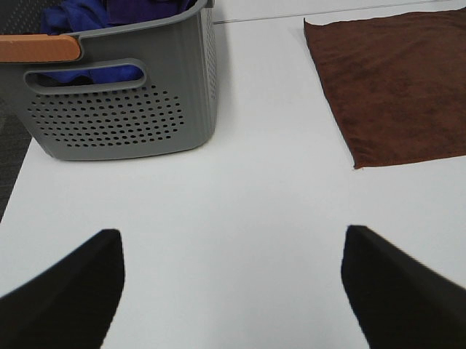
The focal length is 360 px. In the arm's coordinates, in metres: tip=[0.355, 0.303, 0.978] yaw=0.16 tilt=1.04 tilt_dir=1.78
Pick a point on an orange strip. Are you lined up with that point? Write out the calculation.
Orange strip: pixel (36, 48)
Where the gripper would land if lowered straight down: below the picture
Gap right in the picture ≈ -0.180 m
Gap up in the picture ≈ 0.233 m
Picture right, in the arm's axes = (cos(yaw), sin(yaw)) = (cos(0.16), sin(0.16)) = (0.987, 0.159)
Picture up, in the arm's axes = (-sin(yaw), cos(yaw)) = (-0.159, 0.987)
Move = gap right × picture right + gap up × picture up = -0.180 × (0.987, 0.159) + 0.233 × (-0.159, 0.987) = (-0.215, 0.201) m
Target = tip + move = (0.355, 0.303) + (-0.215, 0.201) = (0.140, 0.504) m
Length of the move = √((-0.215)² + 0.201²) = 0.294 m
Lined up (within 0.02 m)? 0.294 ≥ 0.02, so no
